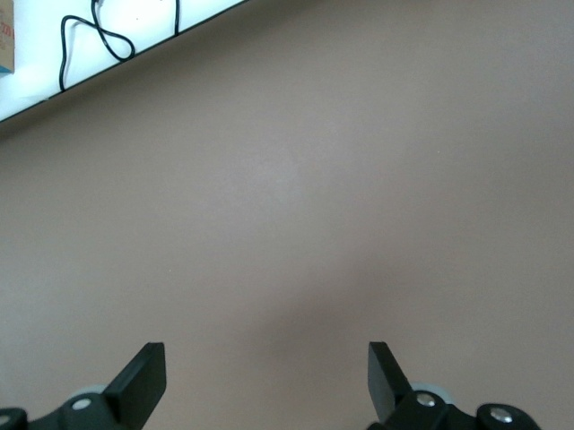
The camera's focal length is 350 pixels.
Say how far pixel (455,110) is from pixel (71,344). (in inches) Round it. Answer: 29
How distant is pixel (560,215) from pixel (181,209)? (in inches) Round it. Answer: 24
How far away does pixel (455,110) sit from the point where this was shot? (in inches) Round it. Answer: 22
How far away does pixel (409,230) sit from the point where this was shot? (in inches) Round it. Answer: 22
Q: distance between pixel (422,213) and pixel (560,167)? (in inches) Round it. Answer: 9
